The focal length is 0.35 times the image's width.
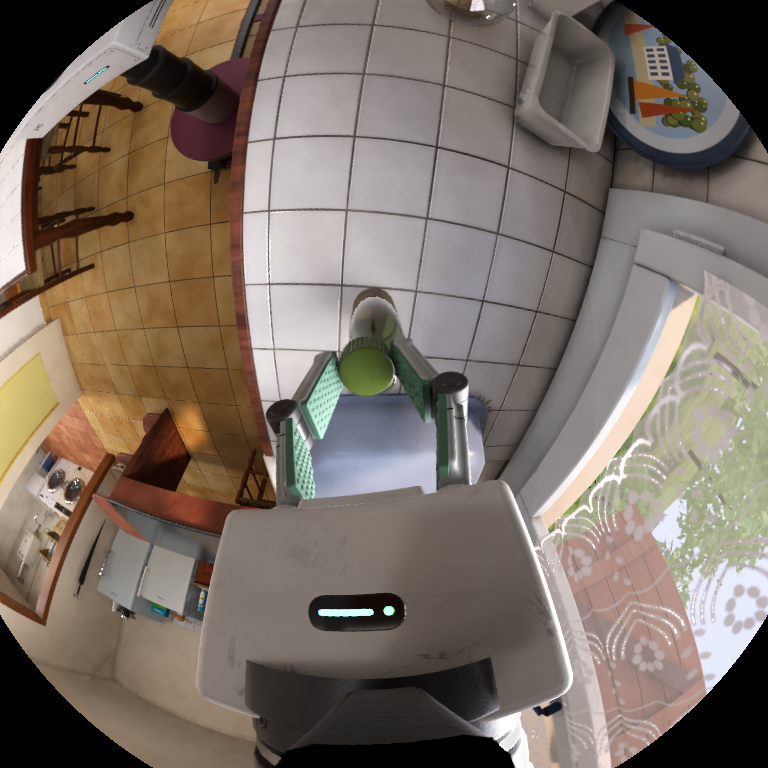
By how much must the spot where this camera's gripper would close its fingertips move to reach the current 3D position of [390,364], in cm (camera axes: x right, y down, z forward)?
(1.4, -0.3, -0.3)

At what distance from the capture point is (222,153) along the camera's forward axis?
58.8 cm

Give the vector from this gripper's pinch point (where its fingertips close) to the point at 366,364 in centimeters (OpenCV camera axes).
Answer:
(0.0, -0.3, -0.4)

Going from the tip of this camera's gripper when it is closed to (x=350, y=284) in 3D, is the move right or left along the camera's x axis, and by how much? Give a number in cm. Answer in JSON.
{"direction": "left", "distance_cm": 3.7}

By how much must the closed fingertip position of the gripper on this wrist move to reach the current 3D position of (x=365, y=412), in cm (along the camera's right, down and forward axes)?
(-2.1, 5.6, 29.7)

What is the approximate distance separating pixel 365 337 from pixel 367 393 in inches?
1.34

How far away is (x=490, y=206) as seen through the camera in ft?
0.99

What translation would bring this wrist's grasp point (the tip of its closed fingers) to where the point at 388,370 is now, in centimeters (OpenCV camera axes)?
(1.3, 0.0, -0.1)

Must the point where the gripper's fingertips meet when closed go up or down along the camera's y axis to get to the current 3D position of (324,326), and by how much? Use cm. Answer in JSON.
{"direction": "up", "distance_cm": 7.9}

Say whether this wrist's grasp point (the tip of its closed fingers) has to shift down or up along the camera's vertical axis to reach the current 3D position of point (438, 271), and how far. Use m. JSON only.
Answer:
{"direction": "up", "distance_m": 0.153}

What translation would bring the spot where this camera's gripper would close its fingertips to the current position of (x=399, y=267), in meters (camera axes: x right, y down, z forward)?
(0.032, -0.155, 0.195)

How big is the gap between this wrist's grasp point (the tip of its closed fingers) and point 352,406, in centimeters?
31.3

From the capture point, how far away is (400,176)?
0.28 meters

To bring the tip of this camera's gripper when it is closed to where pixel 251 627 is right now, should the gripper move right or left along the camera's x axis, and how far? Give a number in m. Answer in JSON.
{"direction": "left", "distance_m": 0.017}

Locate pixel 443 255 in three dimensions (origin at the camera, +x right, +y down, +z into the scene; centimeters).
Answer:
(8.4, -18.1, 34.5)

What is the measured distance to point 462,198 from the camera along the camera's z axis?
0.977 ft

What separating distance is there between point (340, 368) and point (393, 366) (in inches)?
1.20

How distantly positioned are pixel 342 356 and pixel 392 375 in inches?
1.23

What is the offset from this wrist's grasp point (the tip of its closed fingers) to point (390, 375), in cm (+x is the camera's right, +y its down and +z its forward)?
(1.4, 0.3, 0.1)

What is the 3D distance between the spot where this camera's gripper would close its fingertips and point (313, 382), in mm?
36
